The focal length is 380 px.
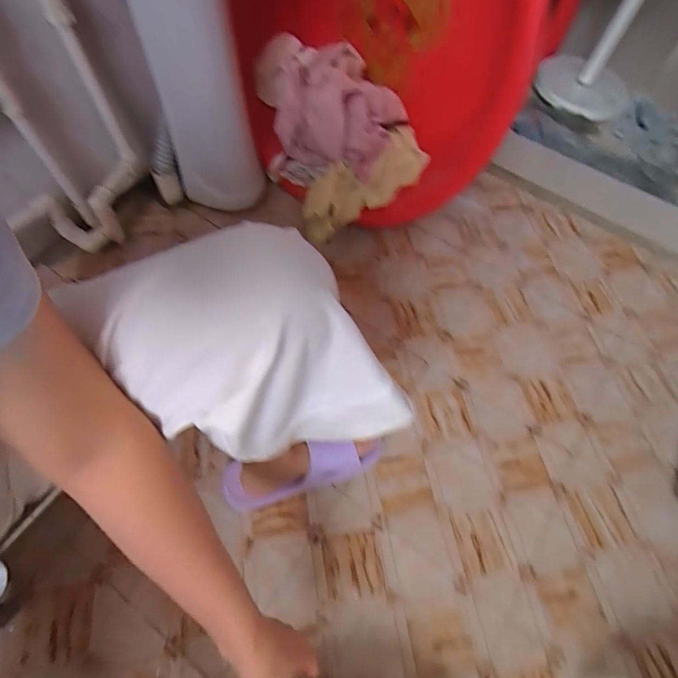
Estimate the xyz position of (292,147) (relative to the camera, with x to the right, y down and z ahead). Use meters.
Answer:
(-0.107, -0.435, 0.868)

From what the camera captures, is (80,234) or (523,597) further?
(80,234)

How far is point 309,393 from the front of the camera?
13.47 inches

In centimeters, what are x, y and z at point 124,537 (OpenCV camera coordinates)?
(-17.9, 16.5, 31.4)

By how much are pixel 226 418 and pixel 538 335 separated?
0.714 metres

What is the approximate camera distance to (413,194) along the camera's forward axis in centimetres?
79.0

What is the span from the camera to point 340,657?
1.733 ft

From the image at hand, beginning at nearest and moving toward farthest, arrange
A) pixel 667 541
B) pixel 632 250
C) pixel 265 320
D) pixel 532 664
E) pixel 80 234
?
pixel 265 320 → pixel 532 664 → pixel 667 541 → pixel 80 234 → pixel 632 250

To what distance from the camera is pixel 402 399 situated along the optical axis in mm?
396

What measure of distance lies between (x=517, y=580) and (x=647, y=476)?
0.983ft

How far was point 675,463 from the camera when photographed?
0.669 metres

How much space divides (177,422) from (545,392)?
0.683 metres

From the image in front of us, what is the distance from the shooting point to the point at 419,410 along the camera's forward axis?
0.696 meters

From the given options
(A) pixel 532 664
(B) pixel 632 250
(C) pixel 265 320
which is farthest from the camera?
(B) pixel 632 250

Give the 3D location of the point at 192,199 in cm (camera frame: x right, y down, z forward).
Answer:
(-33.7, -32.0, 87.6)

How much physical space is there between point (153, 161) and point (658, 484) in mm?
1130

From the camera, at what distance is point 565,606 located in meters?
0.576

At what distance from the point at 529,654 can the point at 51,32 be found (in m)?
1.167

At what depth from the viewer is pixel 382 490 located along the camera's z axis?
2.110 feet

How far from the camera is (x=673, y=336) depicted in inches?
31.48

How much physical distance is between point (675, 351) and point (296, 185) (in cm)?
87.8

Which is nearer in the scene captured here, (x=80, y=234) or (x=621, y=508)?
(x=621, y=508)

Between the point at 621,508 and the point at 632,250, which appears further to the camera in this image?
the point at 632,250
